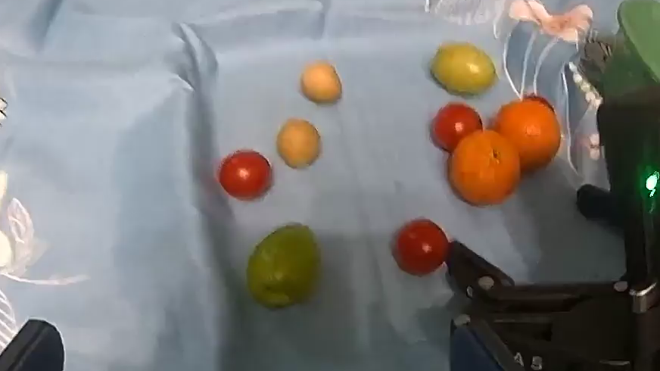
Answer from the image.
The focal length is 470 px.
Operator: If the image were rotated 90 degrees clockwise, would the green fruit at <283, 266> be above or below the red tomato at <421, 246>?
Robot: above
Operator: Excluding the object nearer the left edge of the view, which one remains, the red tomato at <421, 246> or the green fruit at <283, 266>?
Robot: the red tomato
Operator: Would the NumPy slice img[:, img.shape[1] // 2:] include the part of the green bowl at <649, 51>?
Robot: yes
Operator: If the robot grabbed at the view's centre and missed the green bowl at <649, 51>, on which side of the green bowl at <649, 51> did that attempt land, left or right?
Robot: left
